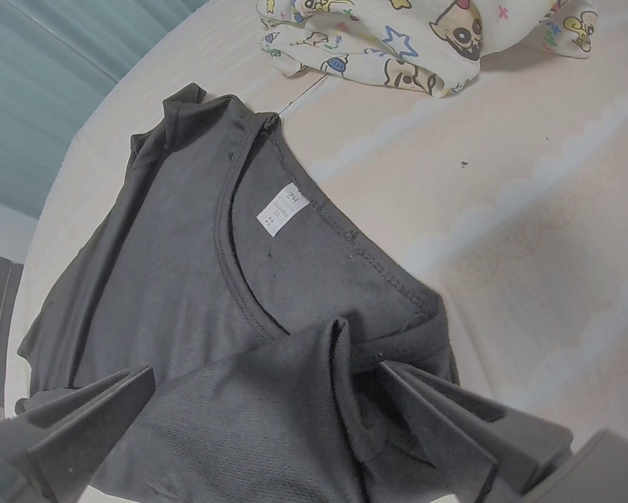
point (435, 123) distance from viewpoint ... 14cm
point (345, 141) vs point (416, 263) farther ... point (345, 141)
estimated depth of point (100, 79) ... 88cm
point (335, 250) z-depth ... 13cm
